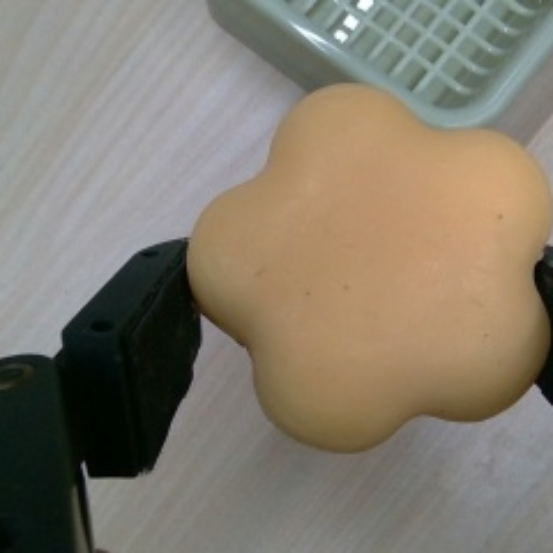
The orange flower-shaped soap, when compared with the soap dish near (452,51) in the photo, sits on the left.
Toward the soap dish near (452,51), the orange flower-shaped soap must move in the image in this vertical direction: up.
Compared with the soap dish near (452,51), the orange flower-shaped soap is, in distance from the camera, closer.
